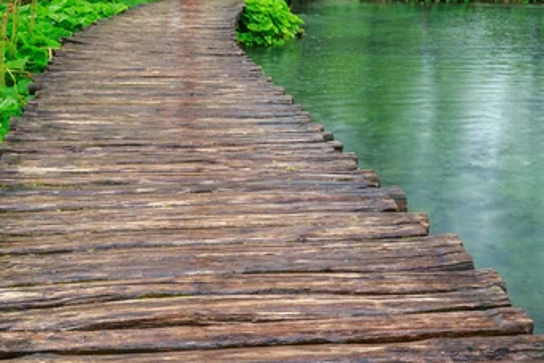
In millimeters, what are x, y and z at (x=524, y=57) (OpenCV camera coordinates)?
(4864, -2399, 14346)

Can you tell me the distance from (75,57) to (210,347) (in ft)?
20.6

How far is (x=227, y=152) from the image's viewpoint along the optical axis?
484 cm

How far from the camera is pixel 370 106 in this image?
34.3 ft

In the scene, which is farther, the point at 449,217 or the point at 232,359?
the point at 449,217

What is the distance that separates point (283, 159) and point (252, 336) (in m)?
2.31

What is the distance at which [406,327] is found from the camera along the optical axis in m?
2.67

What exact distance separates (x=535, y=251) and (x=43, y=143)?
3.74m

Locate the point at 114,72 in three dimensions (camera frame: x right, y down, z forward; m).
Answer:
(-1.62, -1.13, 7.35)

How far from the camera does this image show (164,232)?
3.45 meters

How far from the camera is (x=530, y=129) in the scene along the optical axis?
30.7 feet

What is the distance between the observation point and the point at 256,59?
45.6ft

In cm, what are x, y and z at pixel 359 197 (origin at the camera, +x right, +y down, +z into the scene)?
(48, 9, 410)

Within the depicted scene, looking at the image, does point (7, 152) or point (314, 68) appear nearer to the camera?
point (7, 152)

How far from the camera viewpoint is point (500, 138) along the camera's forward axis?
8.94m

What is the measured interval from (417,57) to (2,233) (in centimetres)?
1200

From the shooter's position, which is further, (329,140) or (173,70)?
(173,70)

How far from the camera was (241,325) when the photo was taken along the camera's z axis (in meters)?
2.63

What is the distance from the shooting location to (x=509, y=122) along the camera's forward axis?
31.6 ft

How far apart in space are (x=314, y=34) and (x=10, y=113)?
11749mm

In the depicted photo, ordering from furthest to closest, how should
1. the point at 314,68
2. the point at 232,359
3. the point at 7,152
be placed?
the point at 314,68, the point at 7,152, the point at 232,359

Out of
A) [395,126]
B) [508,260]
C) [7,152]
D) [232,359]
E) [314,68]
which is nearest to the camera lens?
[232,359]

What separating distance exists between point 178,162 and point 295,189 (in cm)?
85
